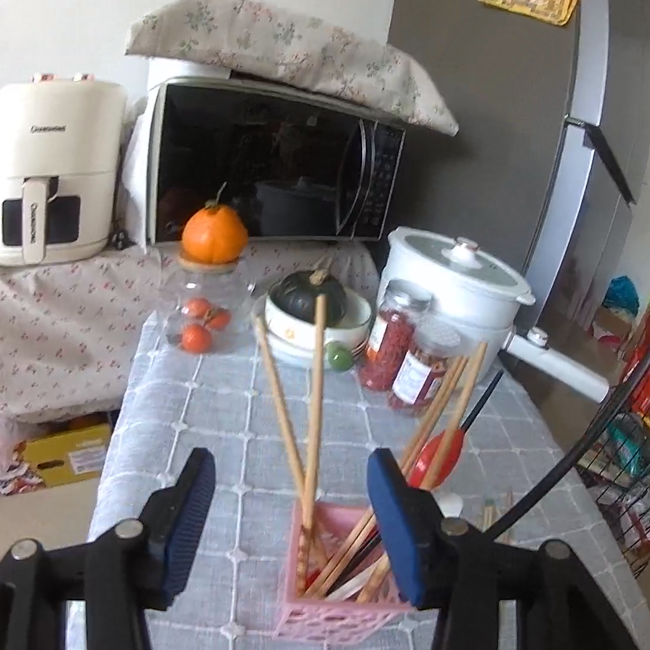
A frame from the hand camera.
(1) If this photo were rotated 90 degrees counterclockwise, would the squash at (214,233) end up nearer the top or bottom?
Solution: Bottom
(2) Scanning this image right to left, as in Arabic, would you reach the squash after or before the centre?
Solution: After
